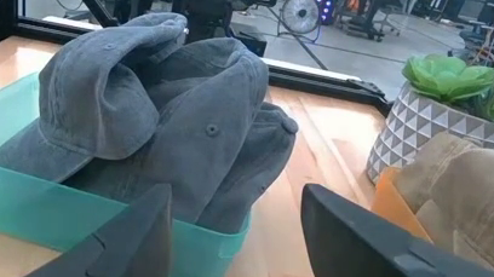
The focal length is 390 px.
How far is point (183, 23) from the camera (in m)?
0.310
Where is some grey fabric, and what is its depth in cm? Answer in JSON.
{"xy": [268, 146], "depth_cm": 30.7}
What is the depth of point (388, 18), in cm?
475.8
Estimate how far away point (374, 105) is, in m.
0.854
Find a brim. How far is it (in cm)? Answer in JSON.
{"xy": [28, 154], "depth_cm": 30.0}
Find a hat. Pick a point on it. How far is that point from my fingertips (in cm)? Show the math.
Where the fingertips would meet: pixel (229, 205), depth ≈ 10.9 cm
Hat: pixel (98, 120), depth ≈ 25.9 cm
Ahead = object depth - fingertip depth = 25.9 - 10.9 = 15.0 cm
Right of the fingertips ≈ -7.2 cm
Down from the fingertips ≈ -3.1 cm
Distance = sqrt(ahead^2 + right^2 + down^2) = sqrt(15.0^2 + (-7.2)^2 + (-3.1)^2) = 16.9 cm
